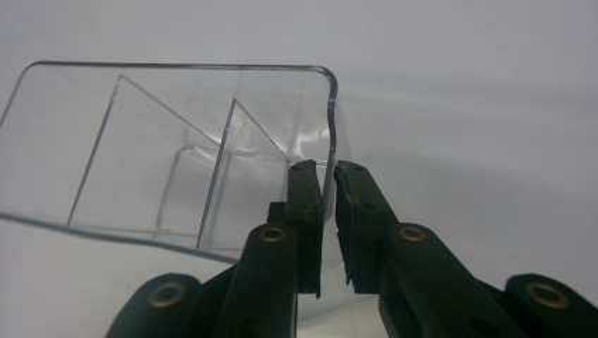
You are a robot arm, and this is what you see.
Q1. Along the viewing direction, how far away is the spot at 360,206? Use a full sentence.
A1. Relative to the camera, the spot at 360,206 sits at a depth of 8.1 cm.

Q2. For this image, determine the depth of the spot at 246,193. Tell me briefly.
A2. The camera depth at the spot at 246,193 is 19.6 cm.

Q3. Please report the distance between the lens and the spot at 158,123. Use a full sentence.
A3. The image puts the spot at 158,123 at a depth of 22.7 cm.

